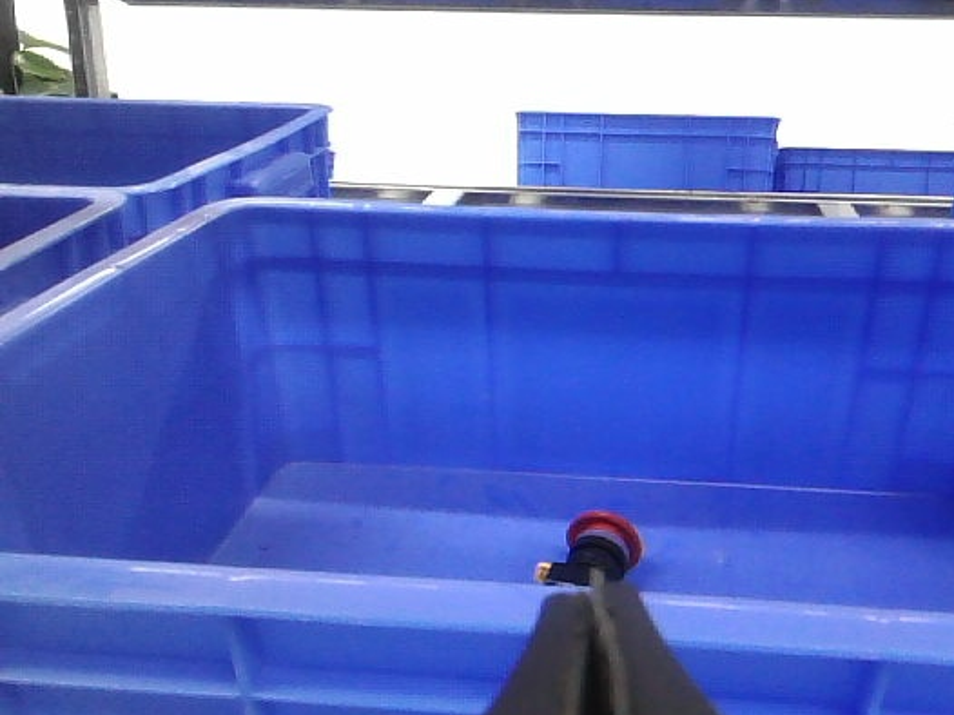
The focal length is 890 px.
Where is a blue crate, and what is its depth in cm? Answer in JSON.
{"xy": [639, 151], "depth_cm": 148.0}
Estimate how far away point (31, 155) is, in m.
0.817
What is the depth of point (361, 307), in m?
0.495
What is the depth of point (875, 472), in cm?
51.4
